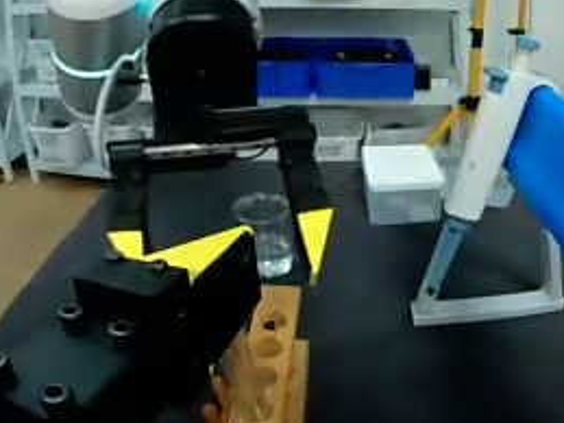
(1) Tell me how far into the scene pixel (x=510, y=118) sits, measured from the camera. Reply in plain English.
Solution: Roughly 28.5 centimeters from the viewpoint.
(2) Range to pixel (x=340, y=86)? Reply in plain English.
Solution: Maybe 181.0 centimeters.
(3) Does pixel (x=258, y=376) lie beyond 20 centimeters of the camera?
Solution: Yes.
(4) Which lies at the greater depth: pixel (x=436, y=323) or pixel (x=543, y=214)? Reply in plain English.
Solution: Pixel (x=436, y=323) is more distant.
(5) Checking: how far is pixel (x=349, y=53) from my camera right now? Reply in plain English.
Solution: Pixel (x=349, y=53) sits about 206.1 centimeters away.
